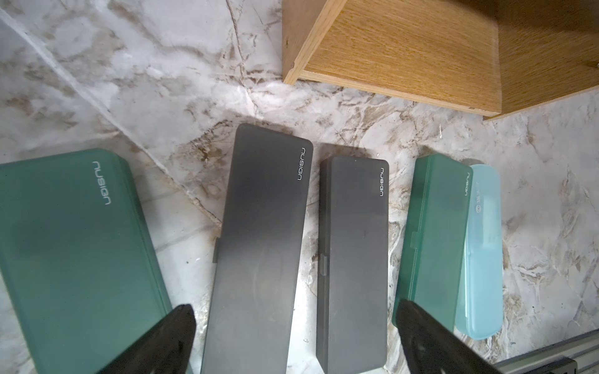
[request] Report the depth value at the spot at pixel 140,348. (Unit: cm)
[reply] approx. 6.9 centimeters
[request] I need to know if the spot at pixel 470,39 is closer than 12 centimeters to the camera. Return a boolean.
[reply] false
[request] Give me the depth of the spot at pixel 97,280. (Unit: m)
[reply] approx. 0.136 meters
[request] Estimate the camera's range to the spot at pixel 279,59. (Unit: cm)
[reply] approx. 20.7 centimeters
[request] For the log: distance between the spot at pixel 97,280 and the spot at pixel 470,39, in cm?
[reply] approx. 44.9 centimeters
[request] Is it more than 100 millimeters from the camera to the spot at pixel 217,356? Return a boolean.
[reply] true
